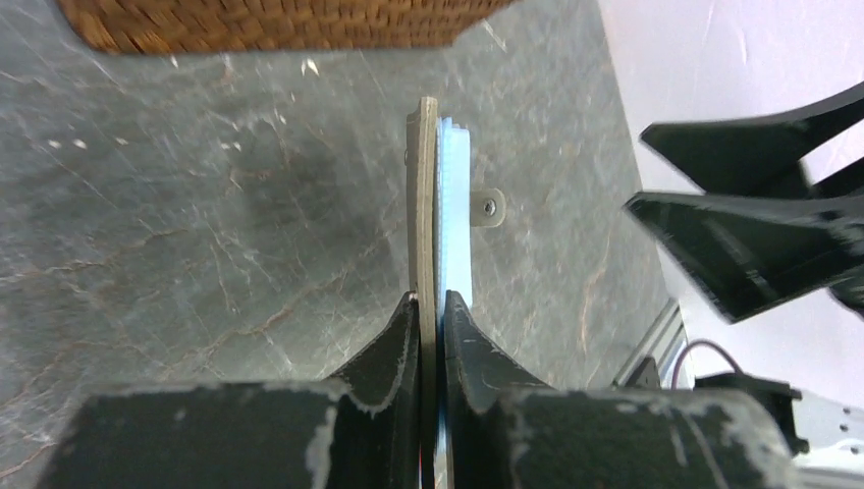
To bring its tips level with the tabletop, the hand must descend 10 centimeters.
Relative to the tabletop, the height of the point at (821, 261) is 20 centimeters.
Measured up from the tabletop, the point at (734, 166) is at 17 centimeters.
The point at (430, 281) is 12 centimeters above the tabletop.
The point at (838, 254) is 21 centimeters above the tabletop.
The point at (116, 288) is 0 centimeters above the tabletop.
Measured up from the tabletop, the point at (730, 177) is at 16 centimeters.
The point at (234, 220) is 0 centimeters above the tabletop.
